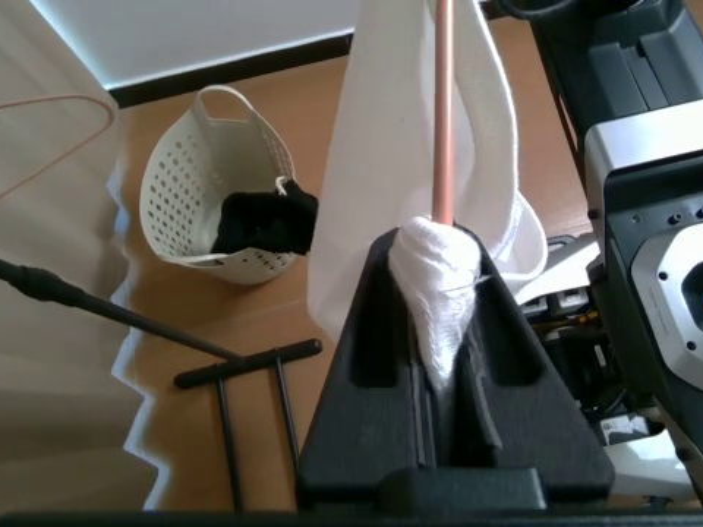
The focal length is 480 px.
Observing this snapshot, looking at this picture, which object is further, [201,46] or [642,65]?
[201,46]

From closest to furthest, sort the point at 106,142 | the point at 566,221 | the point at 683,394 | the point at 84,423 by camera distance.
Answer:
the point at 683,394, the point at 84,423, the point at 566,221, the point at 106,142

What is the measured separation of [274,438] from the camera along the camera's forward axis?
128.4cm

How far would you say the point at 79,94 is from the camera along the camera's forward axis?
4.772 ft

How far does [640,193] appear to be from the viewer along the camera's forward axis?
16.67 inches

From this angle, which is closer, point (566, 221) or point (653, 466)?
point (653, 466)

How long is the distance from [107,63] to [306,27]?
630 millimetres

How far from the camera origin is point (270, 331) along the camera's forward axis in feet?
4.515

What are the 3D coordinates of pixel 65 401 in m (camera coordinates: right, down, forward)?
(-0.593, 0.289, 1.036)

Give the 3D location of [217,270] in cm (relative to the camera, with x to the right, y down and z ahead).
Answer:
(-31.9, 1.6, 117.7)

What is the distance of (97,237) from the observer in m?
1.349

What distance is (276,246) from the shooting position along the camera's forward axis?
3.573 ft

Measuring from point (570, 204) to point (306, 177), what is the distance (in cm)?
79.9

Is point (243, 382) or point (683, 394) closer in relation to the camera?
point (683, 394)

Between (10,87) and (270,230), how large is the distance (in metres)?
0.689

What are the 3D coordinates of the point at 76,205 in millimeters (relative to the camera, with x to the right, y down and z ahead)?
(-715, -151, 1303)

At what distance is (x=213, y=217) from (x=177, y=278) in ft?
0.694

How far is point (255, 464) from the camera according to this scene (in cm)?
127.2

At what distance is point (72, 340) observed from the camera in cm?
117.2

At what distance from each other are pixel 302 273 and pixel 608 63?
1.064 m

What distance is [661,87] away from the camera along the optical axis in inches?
17.02

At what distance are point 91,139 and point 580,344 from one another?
1441mm

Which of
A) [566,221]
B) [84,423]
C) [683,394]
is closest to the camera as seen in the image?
[683,394]
